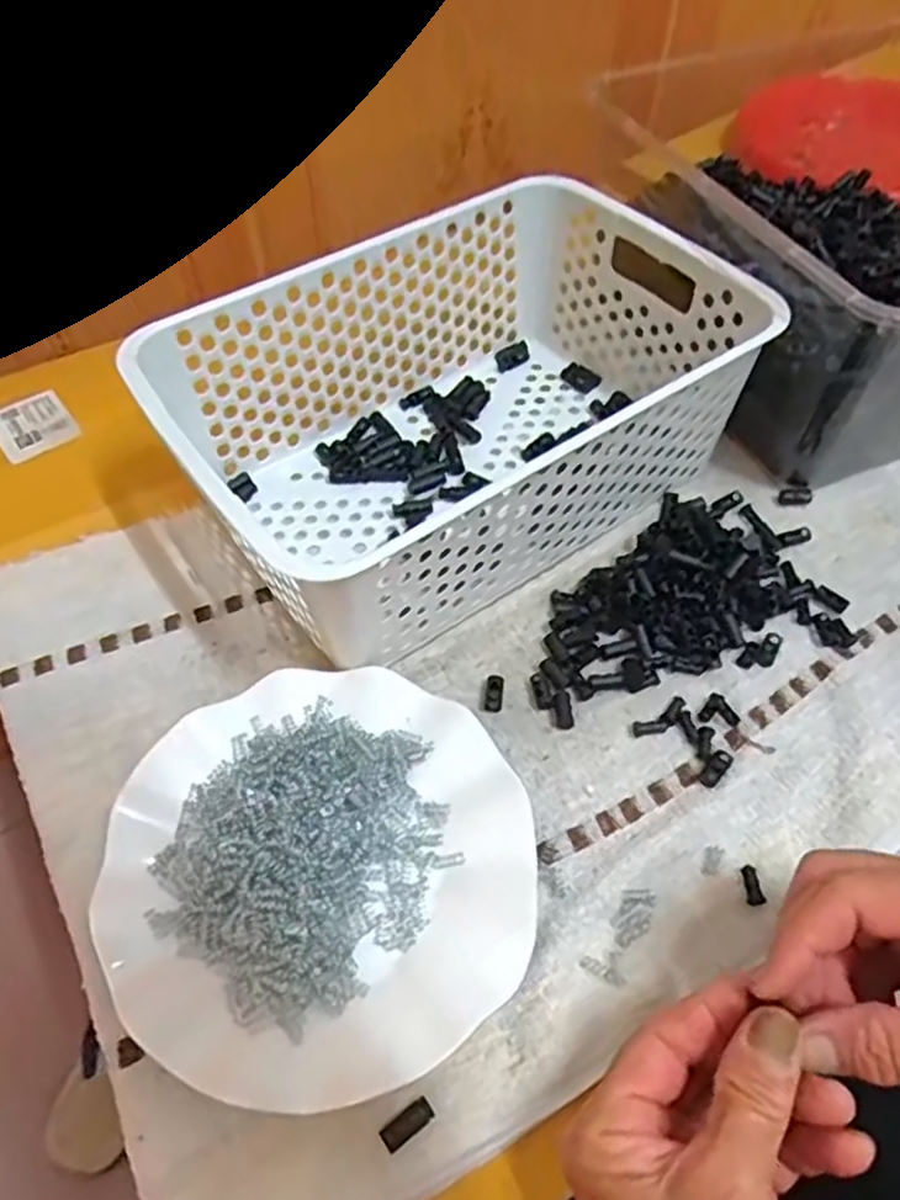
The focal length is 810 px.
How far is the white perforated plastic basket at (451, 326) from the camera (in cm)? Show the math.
Edges: (242, 555), (728, 261)
Real size ≈ 33.0 cm
Size in pixels = √((728 - 242)² + (555 - 261)²) = 568 px
Depth = focal length × real size / size in pixels = 810 × 33.0 / 568 = 47.1 cm
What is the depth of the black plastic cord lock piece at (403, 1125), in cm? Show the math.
Edges: (383, 1144), (430, 1104)
Real size ≈ 2.3 cm
Size in pixels = √((430 - 383)² + (1144 - 1104)²) = 62 px
Depth = focal length × real size / size in pixels = 810 × 2.3 / 62 = 30.0 cm
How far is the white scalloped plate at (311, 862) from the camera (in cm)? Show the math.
Edges: (92, 892), (536, 889)
Real size ≈ 19.7 cm
Size in pixels = √((536 - 92)² + (892 - 889)²) = 444 px
Depth = focal length × real size / size in pixels = 810 × 19.7 / 444 = 35.9 cm
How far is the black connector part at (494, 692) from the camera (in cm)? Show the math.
Edges: (495, 674), (491, 713)
Real size ≈ 2.1 cm
Size in pixels = √((495 - 491)² + (713 - 674)²) = 39 px
Depth = focal length × real size / size in pixels = 810 × 2.1 / 39 = 43.6 cm
